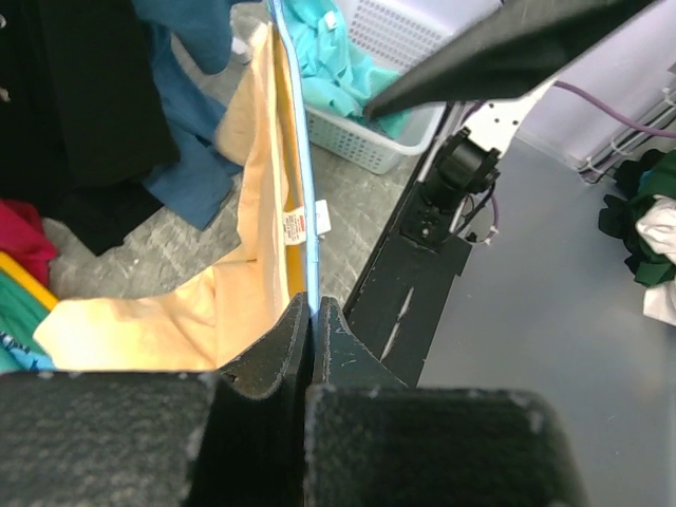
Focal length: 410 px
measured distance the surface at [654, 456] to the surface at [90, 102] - 80.1cm.
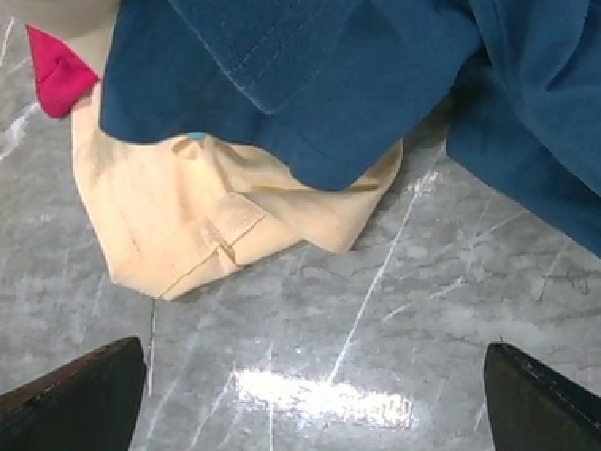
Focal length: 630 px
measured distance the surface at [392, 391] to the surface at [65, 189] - 23.6cm.
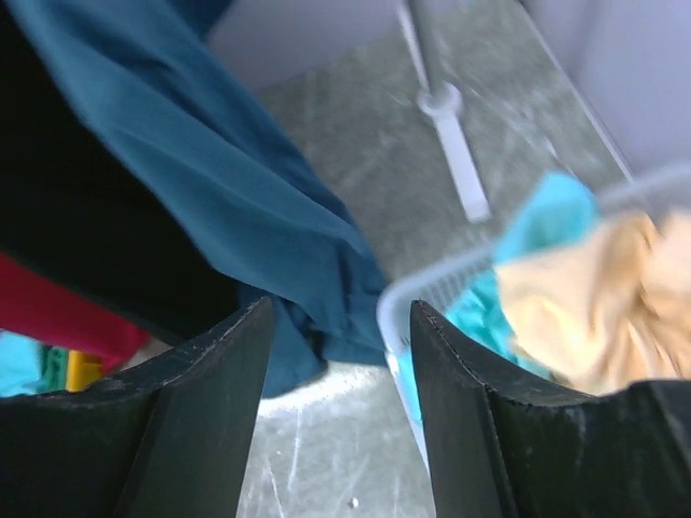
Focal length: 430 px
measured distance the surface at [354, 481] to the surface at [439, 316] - 43.1cm.
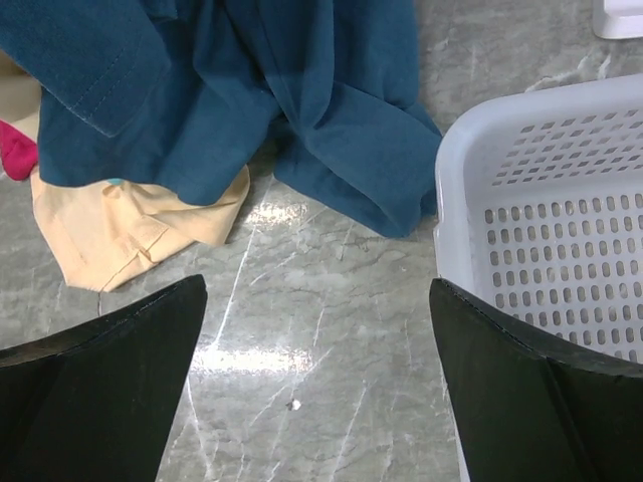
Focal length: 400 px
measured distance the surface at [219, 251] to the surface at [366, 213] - 12.7cm.
